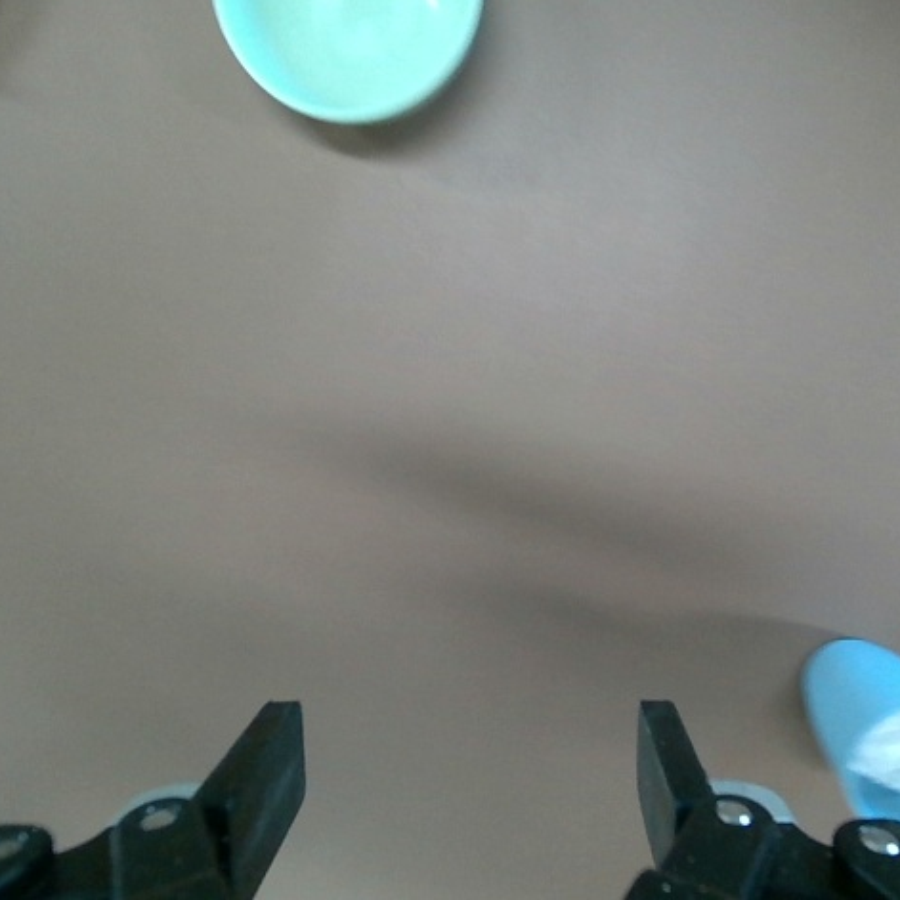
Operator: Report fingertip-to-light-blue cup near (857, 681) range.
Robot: approx 319 mm
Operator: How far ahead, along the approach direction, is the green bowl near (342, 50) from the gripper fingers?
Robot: Something like 266 mm.
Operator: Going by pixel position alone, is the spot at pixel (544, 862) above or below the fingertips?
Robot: The spot at pixel (544, 862) appears below the fingertips in the picture.
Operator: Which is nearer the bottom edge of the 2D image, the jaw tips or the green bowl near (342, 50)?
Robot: The jaw tips are closer to the bottom edge than the green bowl near (342, 50).
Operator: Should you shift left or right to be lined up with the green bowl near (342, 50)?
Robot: I'm going with left.
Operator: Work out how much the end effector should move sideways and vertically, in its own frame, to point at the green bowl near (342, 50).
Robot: Shift 86 mm left and 261 mm up.
